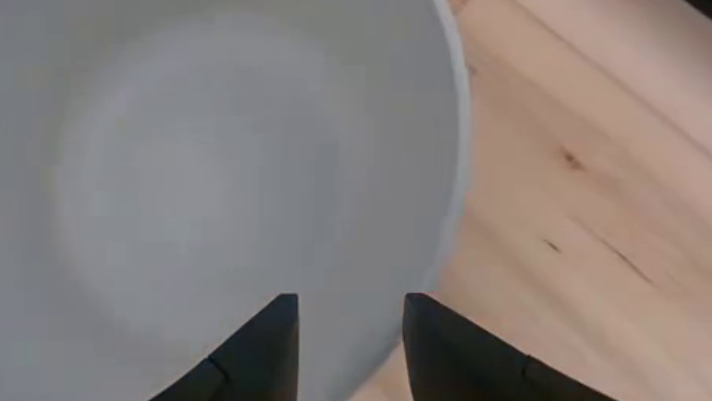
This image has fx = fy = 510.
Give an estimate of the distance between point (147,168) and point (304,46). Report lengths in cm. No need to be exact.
Straight-line distance, point (147,168) to point (304,46): 8 cm.

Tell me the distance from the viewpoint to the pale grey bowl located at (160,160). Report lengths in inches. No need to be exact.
The pale grey bowl located at (160,160) is at a depth of 8 in.

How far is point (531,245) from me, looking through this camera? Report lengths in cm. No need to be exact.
The range from the camera to point (531,245) is 18 cm.

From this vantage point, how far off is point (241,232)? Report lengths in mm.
The z-distance from the camera to point (241,232) is 188 mm.

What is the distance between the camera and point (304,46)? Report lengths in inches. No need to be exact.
From where the picture was taken, point (304,46) is about 7 in away.

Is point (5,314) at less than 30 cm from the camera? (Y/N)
Y

